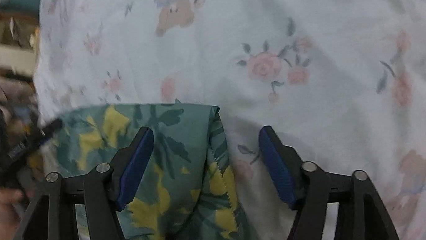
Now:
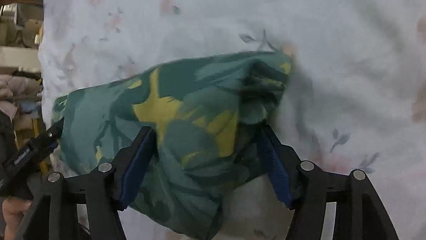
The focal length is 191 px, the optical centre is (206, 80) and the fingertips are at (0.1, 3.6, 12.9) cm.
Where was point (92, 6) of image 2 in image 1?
[89, 53]
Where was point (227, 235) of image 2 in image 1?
out of view
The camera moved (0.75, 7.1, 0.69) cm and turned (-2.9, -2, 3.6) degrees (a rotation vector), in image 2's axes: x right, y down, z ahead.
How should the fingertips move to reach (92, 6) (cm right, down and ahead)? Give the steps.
In image 1: (89, 53)
Lens distortion: too large to triangulate
Estimated depth ≈ 23.2 cm
Right of the camera ≈ -17.0 cm
Down from the camera ≈ -11.1 cm
From the fingertips = (right, down, depth) - fingertips = (-17.0, -11.1, 23.2) - (0.1, 3.6, 12.9) = (-17.1, -14.7, 10.3) cm
Between the fingers? no
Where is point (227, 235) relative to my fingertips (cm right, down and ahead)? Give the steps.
In image 1: out of view, so can't triangulate
Estimated depth ≈ 12.0 cm
Right of the camera ≈ 1.8 cm
Down from the camera ≈ 13.0 cm
From the fingertips = (right, down, depth) - fingertips = (1.8, 13.0, 12.0) - (0.1, 3.6, 12.9) = (1.7, 9.4, -0.9) cm
Between the fingers? no
